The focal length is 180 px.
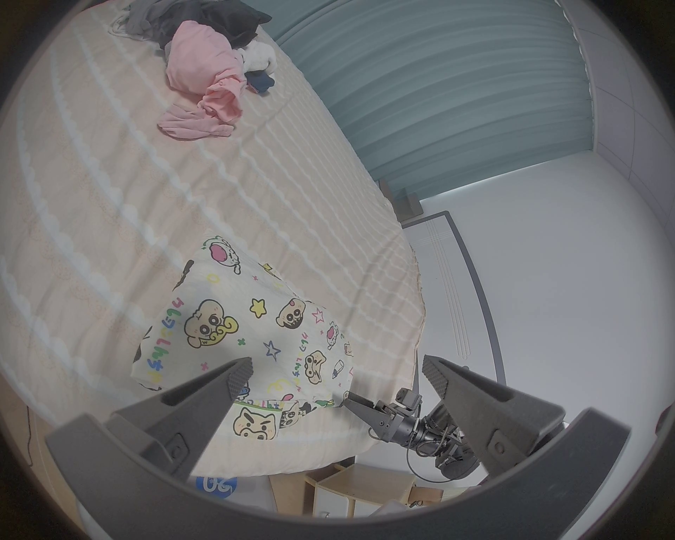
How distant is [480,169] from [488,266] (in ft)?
3.351

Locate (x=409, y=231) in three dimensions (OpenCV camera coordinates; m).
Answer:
(0.612, -0.322, 1.456)

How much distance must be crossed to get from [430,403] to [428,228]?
1228mm

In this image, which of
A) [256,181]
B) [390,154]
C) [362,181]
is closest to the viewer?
[256,181]

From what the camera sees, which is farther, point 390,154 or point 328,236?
point 390,154

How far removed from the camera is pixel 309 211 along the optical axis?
1.400 ft

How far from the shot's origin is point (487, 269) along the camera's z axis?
0.920 m

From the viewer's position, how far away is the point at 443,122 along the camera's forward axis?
101.8 centimetres

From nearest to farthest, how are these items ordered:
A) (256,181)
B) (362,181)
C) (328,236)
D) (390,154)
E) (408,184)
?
(256,181) → (328,236) → (362,181) → (390,154) → (408,184)

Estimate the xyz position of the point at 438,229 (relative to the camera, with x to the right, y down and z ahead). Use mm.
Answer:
(802, -318, 1303)

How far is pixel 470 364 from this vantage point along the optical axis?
699mm

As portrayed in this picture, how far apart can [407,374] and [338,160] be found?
96.0 centimetres

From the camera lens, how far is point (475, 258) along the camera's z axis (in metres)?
1.004

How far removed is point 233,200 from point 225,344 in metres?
0.213

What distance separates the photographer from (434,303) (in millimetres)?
999

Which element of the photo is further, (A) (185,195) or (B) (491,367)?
(B) (491,367)

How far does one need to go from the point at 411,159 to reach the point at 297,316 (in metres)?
1.650

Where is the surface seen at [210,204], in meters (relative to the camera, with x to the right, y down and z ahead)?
(-0.177, -0.092, 0.215)

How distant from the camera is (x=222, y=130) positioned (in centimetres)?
23.7

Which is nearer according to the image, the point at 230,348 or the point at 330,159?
the point at 230,348

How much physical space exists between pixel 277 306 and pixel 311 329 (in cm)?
6.6

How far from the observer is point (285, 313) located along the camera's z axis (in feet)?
0.738

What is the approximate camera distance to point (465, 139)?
107.8 cm
